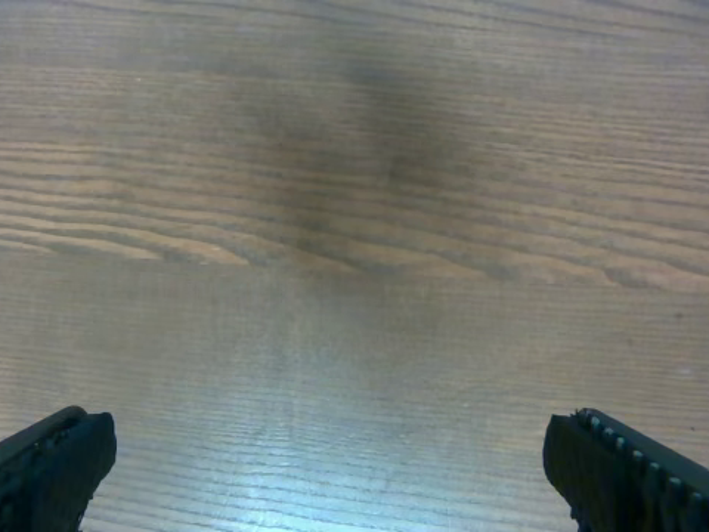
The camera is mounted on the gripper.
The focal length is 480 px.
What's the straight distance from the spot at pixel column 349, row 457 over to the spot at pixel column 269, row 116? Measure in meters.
About 0.241 meters, straight-line.
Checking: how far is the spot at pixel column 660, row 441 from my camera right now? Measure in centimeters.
It's about 31.0 centimeters away.
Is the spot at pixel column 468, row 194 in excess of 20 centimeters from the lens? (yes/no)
Yes.
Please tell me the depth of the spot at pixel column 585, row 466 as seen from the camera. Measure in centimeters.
Its depth is about 8.2 centimeters.
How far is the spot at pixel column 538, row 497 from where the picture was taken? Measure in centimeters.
Roughly 30.1 centimeters.
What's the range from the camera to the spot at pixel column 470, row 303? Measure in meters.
0.323 meters or so.
